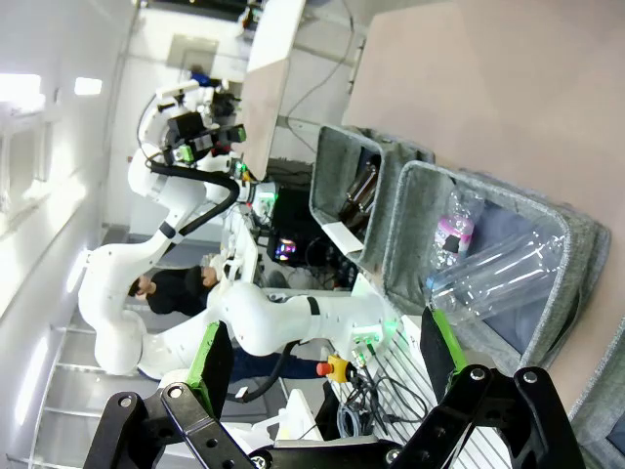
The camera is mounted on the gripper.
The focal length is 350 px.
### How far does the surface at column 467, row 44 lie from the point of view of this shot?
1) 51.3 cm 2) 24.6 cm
1) 51.3 cm

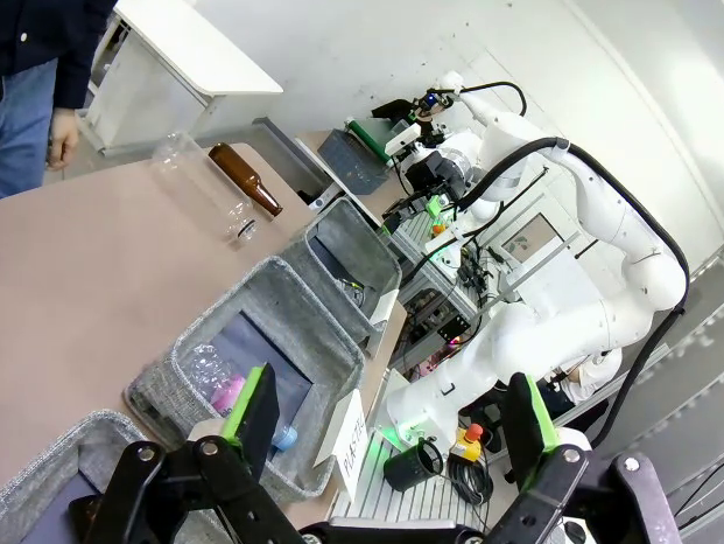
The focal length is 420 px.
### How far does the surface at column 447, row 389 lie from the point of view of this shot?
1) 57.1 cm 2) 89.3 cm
2) 89.3 cm

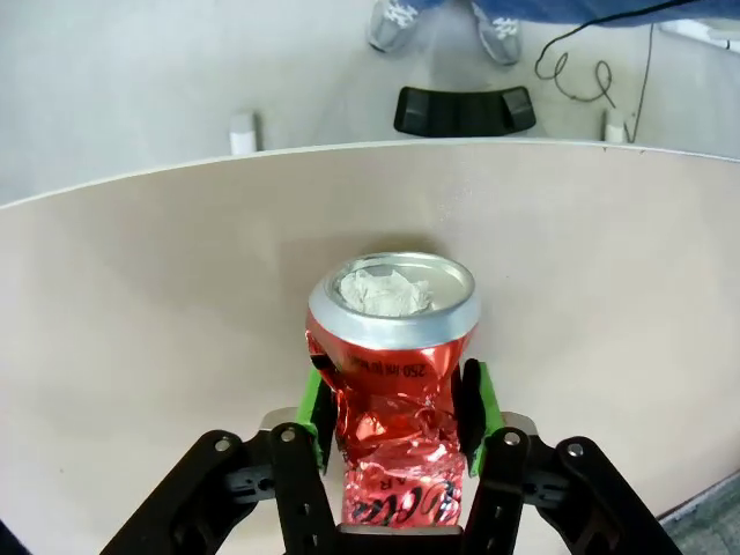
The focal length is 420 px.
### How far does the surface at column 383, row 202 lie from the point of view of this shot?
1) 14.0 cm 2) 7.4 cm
1) 14.0 cm

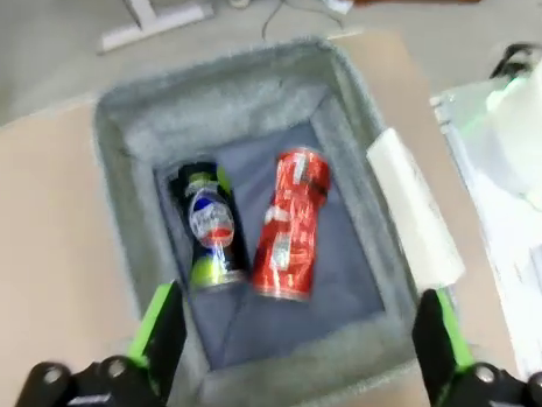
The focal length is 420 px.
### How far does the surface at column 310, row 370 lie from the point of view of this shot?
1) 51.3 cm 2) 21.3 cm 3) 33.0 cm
3) 33.0 cm

